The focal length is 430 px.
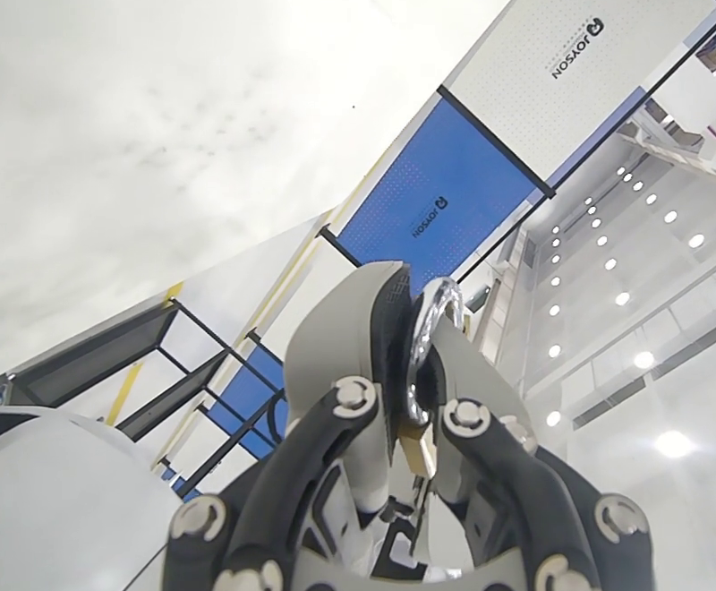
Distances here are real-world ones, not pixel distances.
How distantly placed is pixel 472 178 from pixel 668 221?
9.458m

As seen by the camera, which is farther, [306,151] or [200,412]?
[200,412]

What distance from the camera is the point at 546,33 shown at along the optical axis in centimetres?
257.1

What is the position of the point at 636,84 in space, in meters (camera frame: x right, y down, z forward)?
(1.726, -1.325, 2.447)

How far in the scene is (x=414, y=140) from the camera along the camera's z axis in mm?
3246

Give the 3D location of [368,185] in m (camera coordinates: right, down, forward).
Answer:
(0.091, -0.903, 3.587)

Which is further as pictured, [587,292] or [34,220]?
[587,292]

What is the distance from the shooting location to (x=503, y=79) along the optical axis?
2797 millimetres

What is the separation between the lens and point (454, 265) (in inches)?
141.35

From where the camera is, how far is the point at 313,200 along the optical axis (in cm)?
57.3

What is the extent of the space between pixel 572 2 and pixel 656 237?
9.468 metres

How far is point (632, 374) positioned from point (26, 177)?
411.70 inches

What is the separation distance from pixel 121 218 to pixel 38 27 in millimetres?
133

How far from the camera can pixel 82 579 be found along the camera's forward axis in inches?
16.35

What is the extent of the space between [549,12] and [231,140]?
3055 millimetres

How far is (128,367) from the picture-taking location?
2.815 meters

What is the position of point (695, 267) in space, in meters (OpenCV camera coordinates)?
(7.507, -0.655, 8.504)

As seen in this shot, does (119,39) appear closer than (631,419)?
Yes

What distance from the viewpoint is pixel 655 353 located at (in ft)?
27.362

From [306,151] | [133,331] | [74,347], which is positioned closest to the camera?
[306,151]

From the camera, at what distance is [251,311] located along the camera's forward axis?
4.565m

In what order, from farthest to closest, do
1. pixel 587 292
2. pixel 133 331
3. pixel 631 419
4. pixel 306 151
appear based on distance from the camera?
1. pixel 587 292
2. pixel 631 419
3. pixel 133 331
4. pixel 306 151

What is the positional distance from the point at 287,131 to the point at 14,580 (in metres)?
0.468
